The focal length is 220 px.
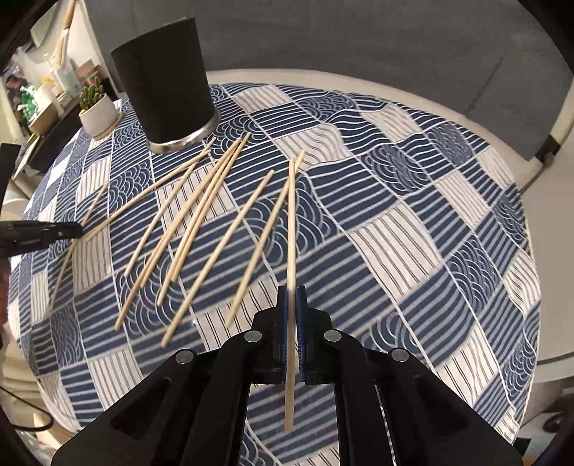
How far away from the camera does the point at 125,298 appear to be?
0.534 ft

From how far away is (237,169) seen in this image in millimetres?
227

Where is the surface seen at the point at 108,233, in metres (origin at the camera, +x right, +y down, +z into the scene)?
(-0.206, -0.006, 0.195)

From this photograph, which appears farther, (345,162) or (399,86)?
(399,86)

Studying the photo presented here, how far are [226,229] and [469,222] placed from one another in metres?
0.272

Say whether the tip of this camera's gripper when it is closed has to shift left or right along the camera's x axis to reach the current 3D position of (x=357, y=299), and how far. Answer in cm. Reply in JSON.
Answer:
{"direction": "right", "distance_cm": 5.6}

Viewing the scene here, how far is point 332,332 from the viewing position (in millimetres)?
80

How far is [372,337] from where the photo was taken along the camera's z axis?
150 mm

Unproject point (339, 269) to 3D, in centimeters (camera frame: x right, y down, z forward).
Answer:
(4.4, 2.6, 17.6)

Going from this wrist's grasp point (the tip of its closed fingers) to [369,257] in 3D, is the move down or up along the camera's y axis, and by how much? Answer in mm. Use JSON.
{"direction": "up", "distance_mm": 20}

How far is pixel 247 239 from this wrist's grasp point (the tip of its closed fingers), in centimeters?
7.8

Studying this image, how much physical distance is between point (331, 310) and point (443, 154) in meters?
0.278

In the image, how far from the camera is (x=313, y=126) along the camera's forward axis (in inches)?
10.24

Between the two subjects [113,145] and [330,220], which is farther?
[113,145]

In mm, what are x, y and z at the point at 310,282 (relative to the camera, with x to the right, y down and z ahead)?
(20, 35, 172)

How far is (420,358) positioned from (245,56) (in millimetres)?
540

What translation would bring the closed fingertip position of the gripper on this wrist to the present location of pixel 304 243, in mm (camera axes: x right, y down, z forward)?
(15, -32, 57)

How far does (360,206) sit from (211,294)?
156mm

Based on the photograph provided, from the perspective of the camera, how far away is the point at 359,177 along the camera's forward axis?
219 millimetres

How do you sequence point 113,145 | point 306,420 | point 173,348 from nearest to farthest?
point 306,420 < point 173,348 < point 113,145

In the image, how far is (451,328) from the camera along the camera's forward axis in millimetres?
146

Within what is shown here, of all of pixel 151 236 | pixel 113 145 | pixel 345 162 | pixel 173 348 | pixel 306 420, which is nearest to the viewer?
pixel 306 420

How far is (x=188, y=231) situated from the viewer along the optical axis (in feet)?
0.626

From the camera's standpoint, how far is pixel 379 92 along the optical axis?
0.315 metres

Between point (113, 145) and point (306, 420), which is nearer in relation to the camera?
point (306, 420)

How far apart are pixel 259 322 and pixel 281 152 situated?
19.7cm

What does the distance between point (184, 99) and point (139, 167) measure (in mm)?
110
